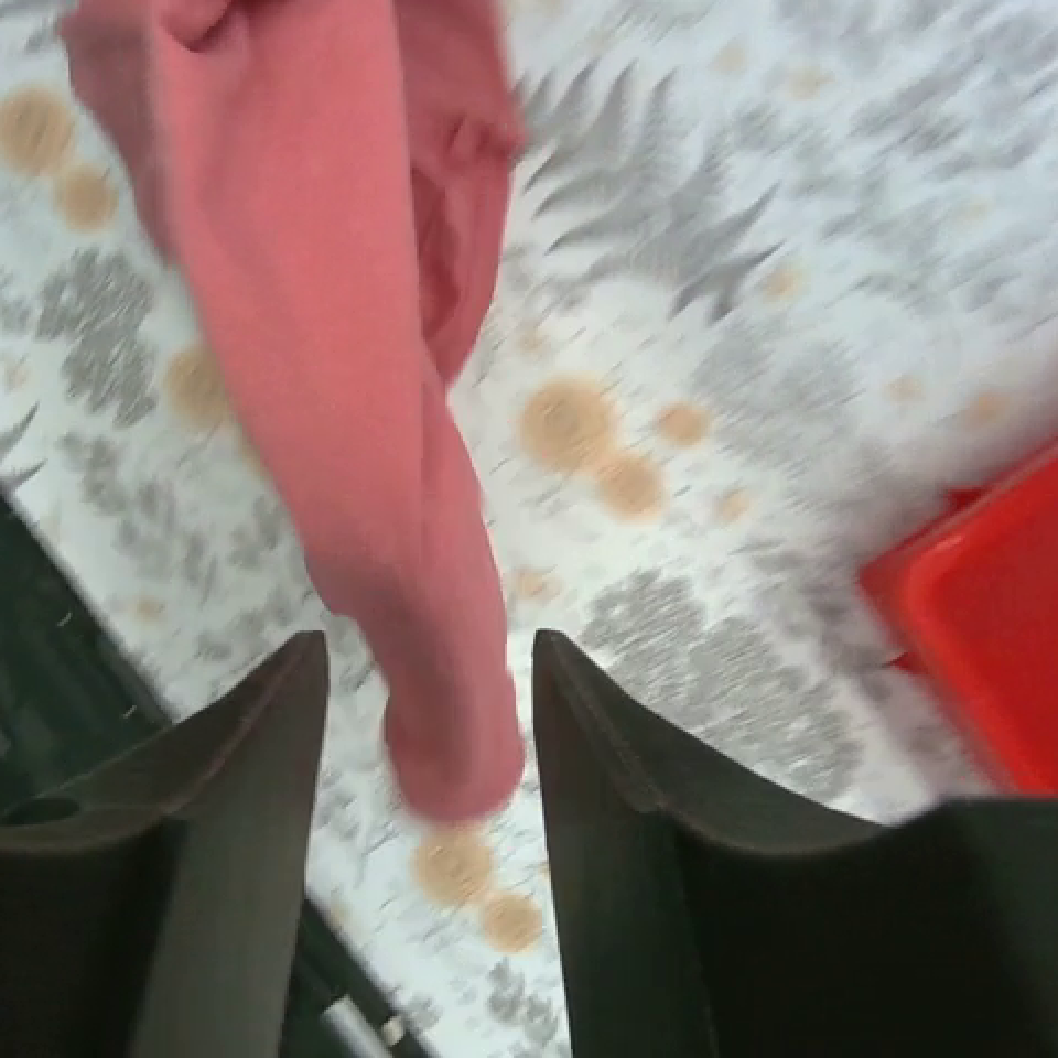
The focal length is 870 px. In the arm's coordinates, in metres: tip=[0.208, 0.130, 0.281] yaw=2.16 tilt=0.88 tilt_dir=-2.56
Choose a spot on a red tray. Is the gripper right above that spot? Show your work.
Red tray: pixel (1012, 600)
Where the gripper would land: (428, 582)
Error right in the image: about 0.280 m
Error up in the image: about -0.006 m
Image right, in the arm's axes = (cos(yaw), sin(yaw)) = (cos(2.16), sin(2.16)) = (-0.556, 0.831)
Image up, in the arm's axes = (-sin(yaw), cos(yaw)) = (-0.831, -0.556)
Move = error right * image right + error up * image up = 0.280 * (-0.556, 0.831) + (-0.006) * (-0.831, -0.556) = (-0.151, 0.236) m
Target = tip + move = (0.208, 0.130) + (-0.151, 0.236) = (0.057, 0.366) m
Distance to move = sqrt((-0.151)^2 + 0.236^2) = 0.280 m
Lined up (within 0.02 m)? 0.280 >= 0.02, so no
